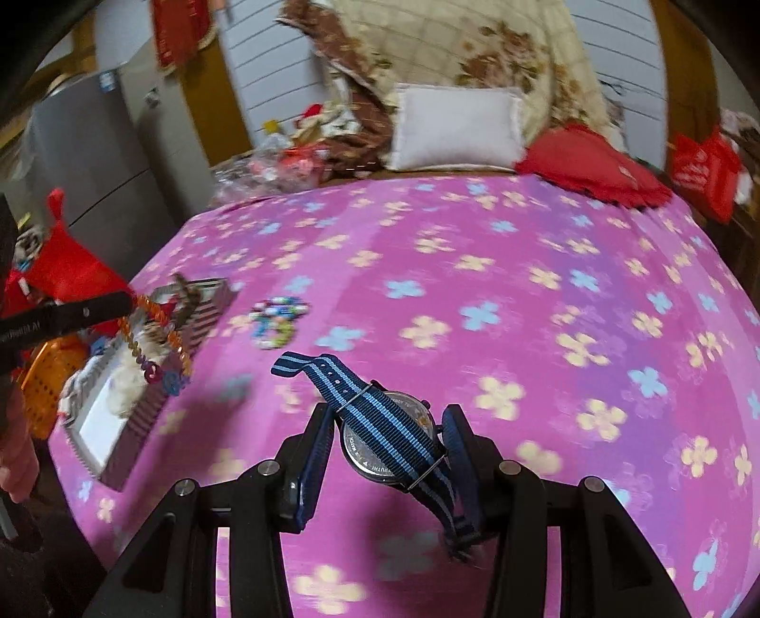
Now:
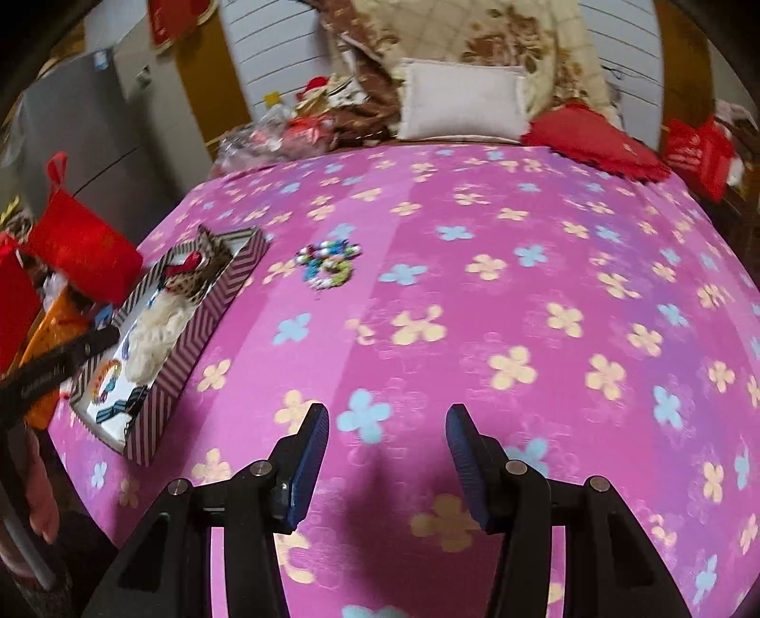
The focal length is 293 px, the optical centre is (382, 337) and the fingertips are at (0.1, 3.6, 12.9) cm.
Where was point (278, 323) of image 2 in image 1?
[226, 380]
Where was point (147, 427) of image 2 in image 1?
[120, 458]
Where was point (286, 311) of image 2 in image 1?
[234, 369]
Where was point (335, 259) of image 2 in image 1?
[279, 320]
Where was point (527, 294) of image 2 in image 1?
[459, 365]
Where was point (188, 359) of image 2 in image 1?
[154, 404]
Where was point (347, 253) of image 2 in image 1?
[290, 314]
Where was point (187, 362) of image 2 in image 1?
[154, 406]
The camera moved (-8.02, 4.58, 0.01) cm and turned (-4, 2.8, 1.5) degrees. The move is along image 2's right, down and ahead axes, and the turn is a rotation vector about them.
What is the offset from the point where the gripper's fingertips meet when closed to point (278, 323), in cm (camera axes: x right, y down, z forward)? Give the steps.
Match in image 1: (226, 380)
Lens distortion: too large to triangulate
Estimated depth ~ 28.0 cm
Right of the camera ~ -10.5 cm
Down from the camera ~ -1.4 cm
Offset = (right, down, depth) - fingertips = (-10.5, -1.4, 28.0) - (0.1, 3.6, 12.9) = (-10.6, -5.0, 15.1) cm
Would closing now pinch that exact spot? no
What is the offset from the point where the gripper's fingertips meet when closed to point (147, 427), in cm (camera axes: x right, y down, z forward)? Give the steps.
Match in image 1: (120, 458)
Lens distortion: too large to triangulate
Estimated depth ~ 19.7 cm
Right of the camera ~ -21.8 cm
Down from the camera ~ 8.3 cm
Offset = (right, down, depth) - fingertips = (-21.8, 8.3, 19.7) - (0.1, 3.6, 12.9) = (-21.9, 4.7, 6.8) cm
Would closing now pinch that exact spot? no
